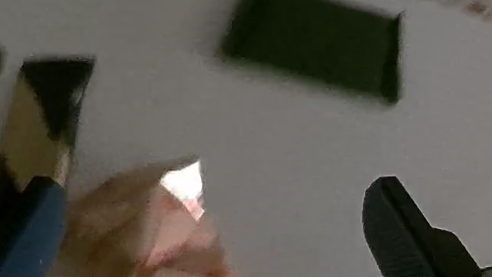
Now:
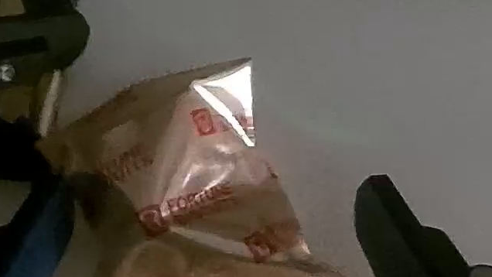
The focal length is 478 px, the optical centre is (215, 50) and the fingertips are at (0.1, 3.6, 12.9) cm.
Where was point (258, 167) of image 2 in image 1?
[208, 231]
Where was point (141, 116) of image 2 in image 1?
[131, 198]
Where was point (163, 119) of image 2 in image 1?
[145, 200]
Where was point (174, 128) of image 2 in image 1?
[152, 206]
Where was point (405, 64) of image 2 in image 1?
[320, 165]
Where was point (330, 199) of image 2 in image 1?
[256, 254]
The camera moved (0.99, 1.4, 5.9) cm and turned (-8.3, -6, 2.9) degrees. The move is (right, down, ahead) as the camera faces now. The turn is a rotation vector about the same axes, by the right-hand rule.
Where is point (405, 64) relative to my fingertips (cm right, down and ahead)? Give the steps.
In image 1: (320, 165)
Lens distortion: too large to triangulate
Estimated depth ~ 14.5 cm
Right of the camera ~ 6.1 cm
Down from the camera ~ 0.5 cm
From the fingertips = (right, down, depth) - fingertips = (6.1, 0.5, 14.5) - (0.1, 3.6, 12.9) = (6.0, -3.1, 1.6) cm
Between the fingers? no
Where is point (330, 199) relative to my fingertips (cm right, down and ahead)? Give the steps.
In image 1: (256, 254)
Lens distortion: too large to triangulate
Estimated depth ~ 12.9 cm
Right of the camera ~ 3.3 cm
Down from the camera ~ 4.3 cm
From the fingertips = (right, down, depth) - fingertips = (3.3, 4.3, 12.9) - (0.1, 3.6, 12.9) = (3.2, 0.7, 0.0) cm
Between the fingers? maybe
